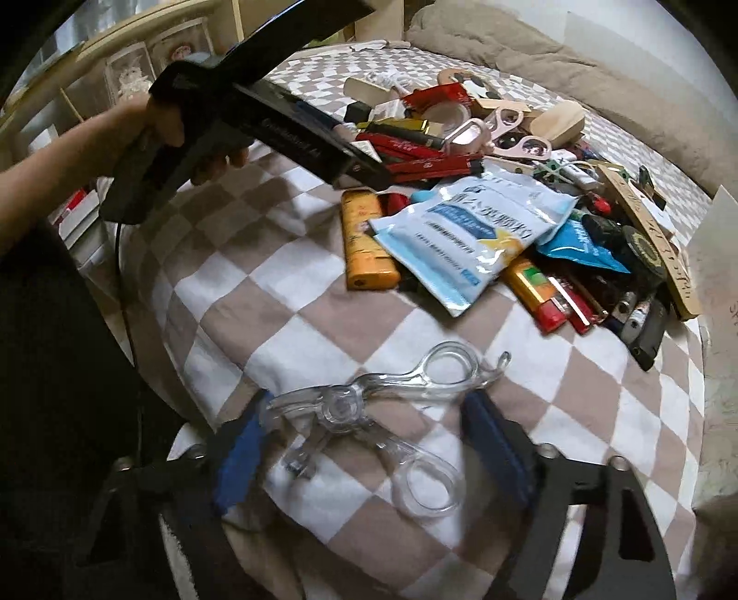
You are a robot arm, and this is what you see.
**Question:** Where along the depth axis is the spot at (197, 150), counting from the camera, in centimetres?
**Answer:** 12.7 centimetres

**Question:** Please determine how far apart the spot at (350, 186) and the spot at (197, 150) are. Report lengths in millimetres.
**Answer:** 104 millimetres

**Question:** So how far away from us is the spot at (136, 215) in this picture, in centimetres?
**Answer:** 14.3 centimetres

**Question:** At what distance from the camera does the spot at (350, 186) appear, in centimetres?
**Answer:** 17.2 centimetres

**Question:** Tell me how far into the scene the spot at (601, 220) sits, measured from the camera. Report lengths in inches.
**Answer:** 5.6 inches

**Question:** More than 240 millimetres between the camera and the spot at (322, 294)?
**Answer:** no

